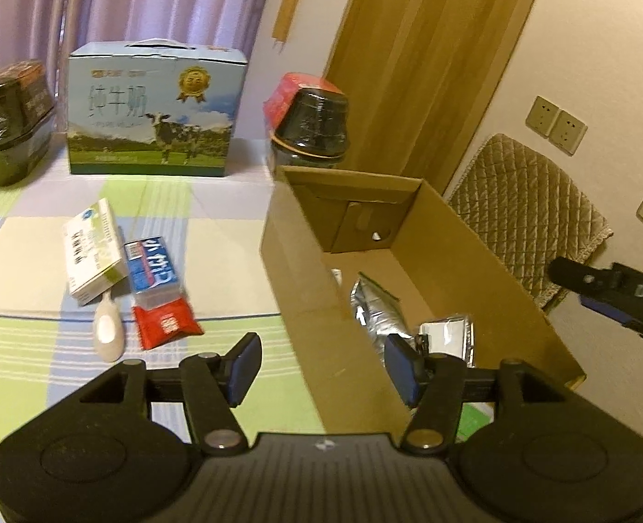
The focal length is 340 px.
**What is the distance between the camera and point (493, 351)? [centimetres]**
I'd say 35.3 cm.

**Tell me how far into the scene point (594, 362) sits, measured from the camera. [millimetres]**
Looks like 577 mm.

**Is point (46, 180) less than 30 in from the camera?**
Yes.

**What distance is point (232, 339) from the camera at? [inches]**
13.3 in from the camera.

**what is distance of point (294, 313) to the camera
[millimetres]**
336 mm or so.

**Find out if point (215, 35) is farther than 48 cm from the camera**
Yes.

